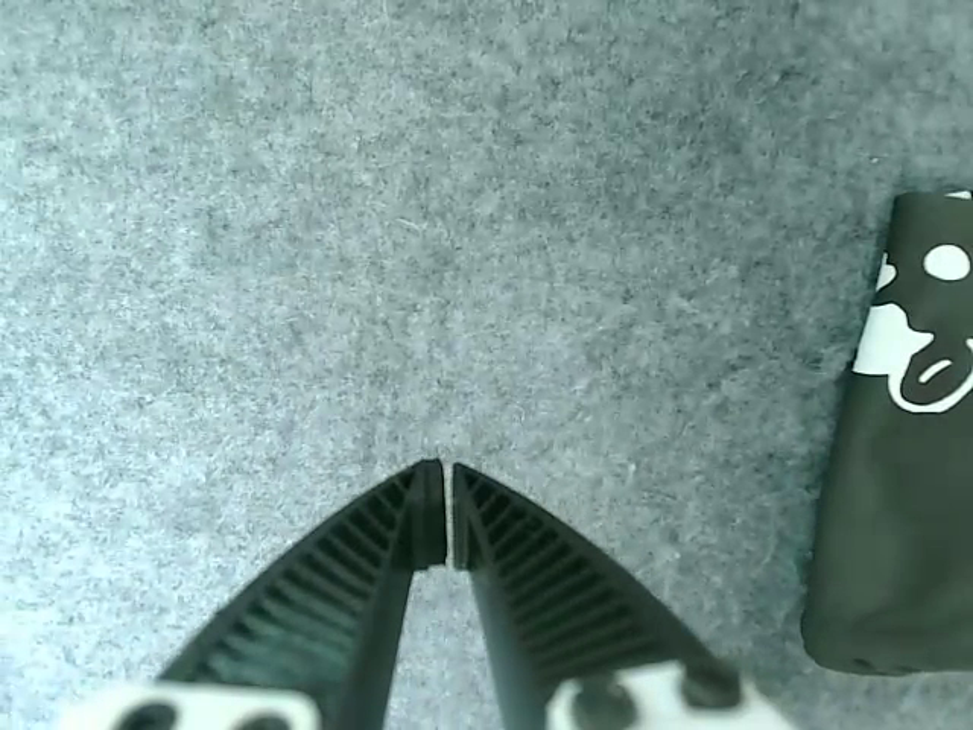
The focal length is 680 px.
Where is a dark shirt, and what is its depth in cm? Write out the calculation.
Position in the image: (897, 458)
Opposite edges: (887, 234), (887, 674)
Size in pixels = 674 - 234 = 440 px
Physical size ≈ 15.2 cm
Distance = focal length * physical size / size in pixels = 680 * 15.2 / 440 = 23.5 cm
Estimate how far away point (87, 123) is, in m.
0.213
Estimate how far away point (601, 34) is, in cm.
20.6
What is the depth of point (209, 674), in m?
0.076
